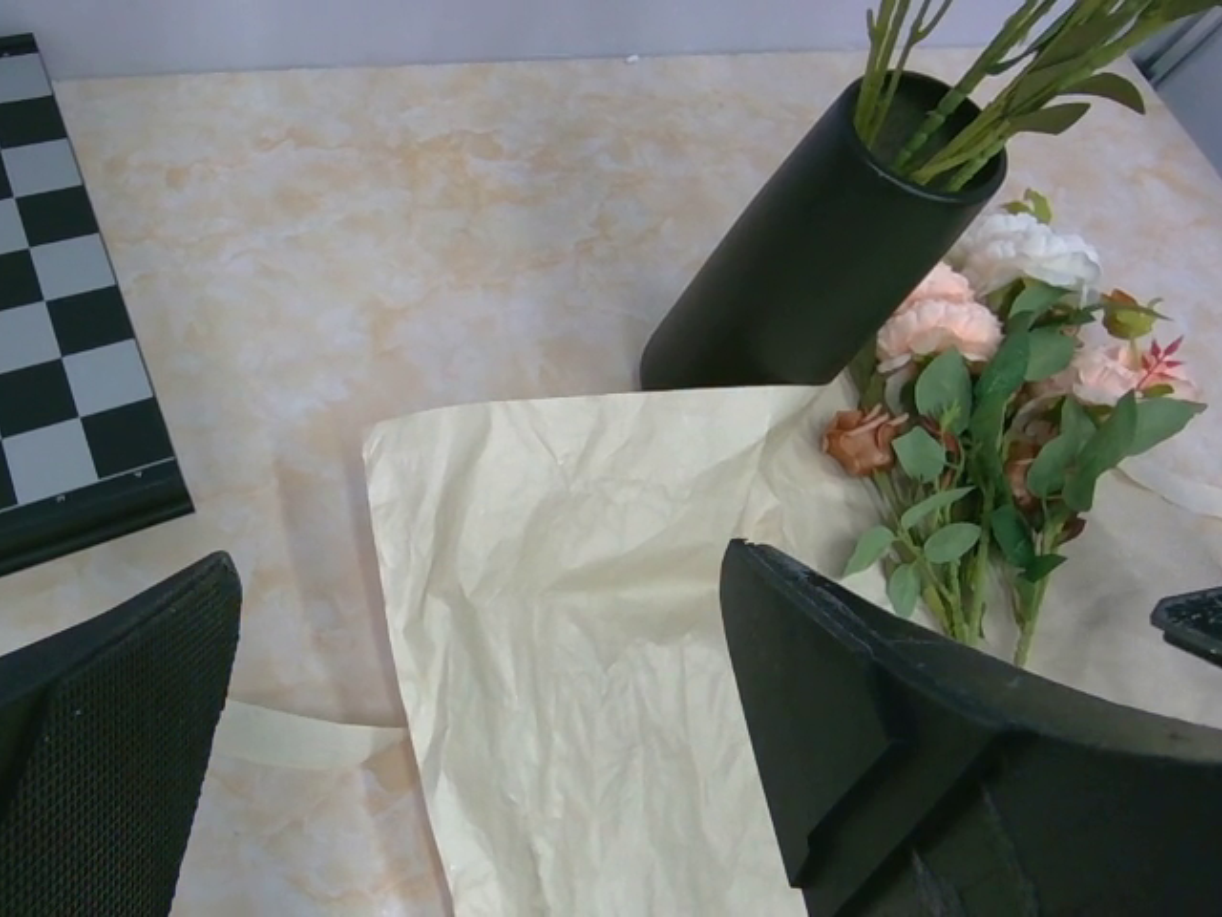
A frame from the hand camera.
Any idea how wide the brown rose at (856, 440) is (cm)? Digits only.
3.5
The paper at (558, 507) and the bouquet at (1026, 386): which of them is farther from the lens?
bouquet
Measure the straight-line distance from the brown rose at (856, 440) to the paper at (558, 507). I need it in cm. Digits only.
20.1
